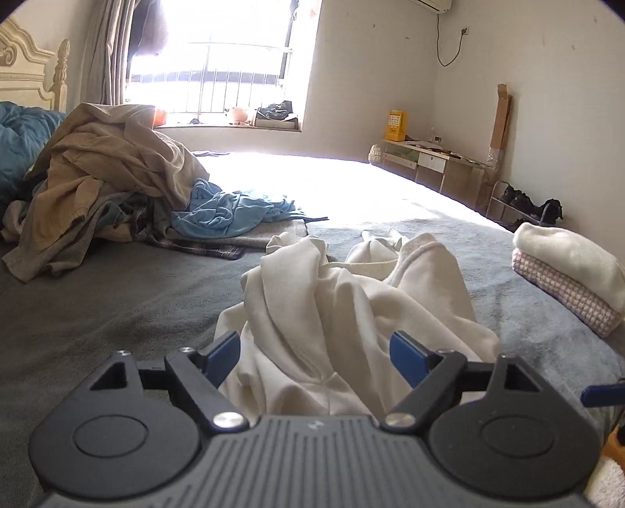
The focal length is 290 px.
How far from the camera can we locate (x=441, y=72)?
2.117 metres

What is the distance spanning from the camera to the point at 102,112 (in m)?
0.447

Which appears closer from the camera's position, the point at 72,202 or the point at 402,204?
the point at 72,202

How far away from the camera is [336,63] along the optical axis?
6.375ft

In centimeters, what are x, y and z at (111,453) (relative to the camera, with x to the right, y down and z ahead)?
(-4.3, 3.9, 4.0)

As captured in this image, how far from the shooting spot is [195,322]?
0.301 metres

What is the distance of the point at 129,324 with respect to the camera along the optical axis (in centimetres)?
27.4

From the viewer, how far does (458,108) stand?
6.722ft

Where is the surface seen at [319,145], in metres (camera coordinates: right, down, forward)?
(0.038, -0.998, 2.253)

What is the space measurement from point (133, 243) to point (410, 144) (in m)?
2.145

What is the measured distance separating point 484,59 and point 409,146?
111.2 centimetres

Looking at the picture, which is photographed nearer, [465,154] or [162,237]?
[162,237]

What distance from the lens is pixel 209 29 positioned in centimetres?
198.4

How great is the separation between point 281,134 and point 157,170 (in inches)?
74.78

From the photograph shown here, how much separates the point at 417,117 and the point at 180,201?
8.121 feet

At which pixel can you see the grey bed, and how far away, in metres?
[98, 305], 0.296 metres

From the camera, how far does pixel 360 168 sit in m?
1.366

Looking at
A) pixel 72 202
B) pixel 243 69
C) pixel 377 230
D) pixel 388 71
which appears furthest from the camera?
pixel 243 69
